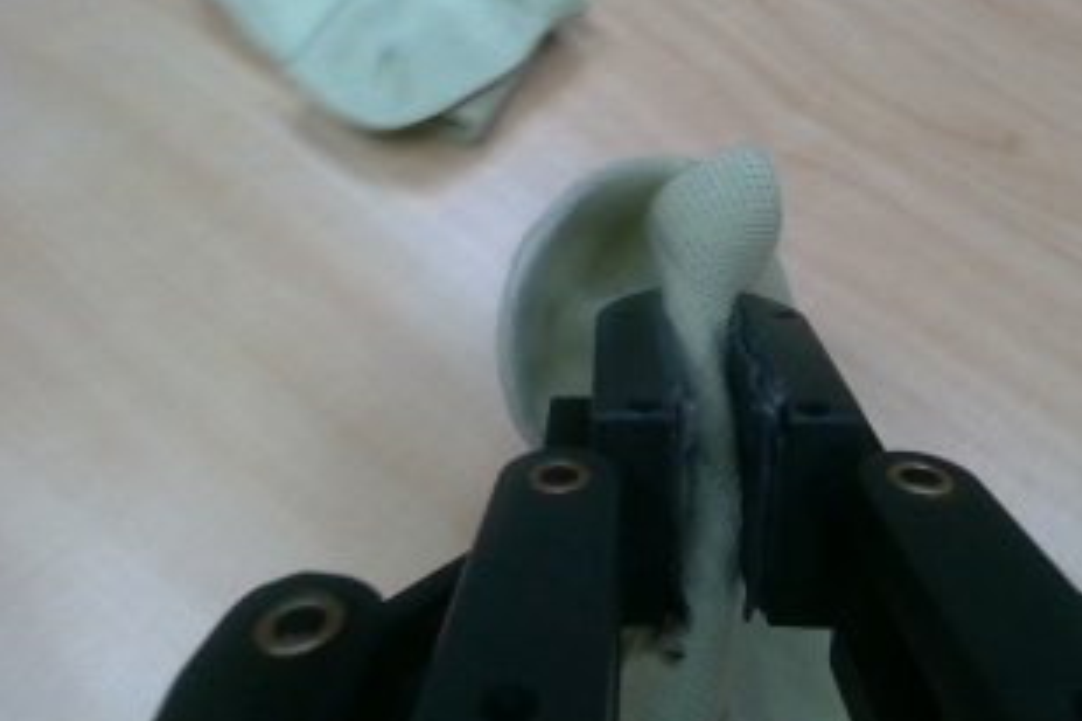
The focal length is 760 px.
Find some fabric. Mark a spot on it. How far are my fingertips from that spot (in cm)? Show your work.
Where the fingertips would meet: pixel (678, 369), depth ≈ 11.2 cm
Fabric: pixel (400, 1), depth ≈ 19.3 cm
Forward = object depth - fingertip depth = 19.3 - 11.2 = 8.1 cm
Right of the fingertips ≈ -6.4 cm
Down from the fingertips ≈ -8.9 cm
Distance = sqrt(forward^2 + right^2 + down^2) = sqrt(8.1^2 + (-6.4)^2 + (-8.9)^2) = 13.6 cm
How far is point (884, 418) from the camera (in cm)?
16.7
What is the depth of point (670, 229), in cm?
11.0
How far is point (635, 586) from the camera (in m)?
0.080
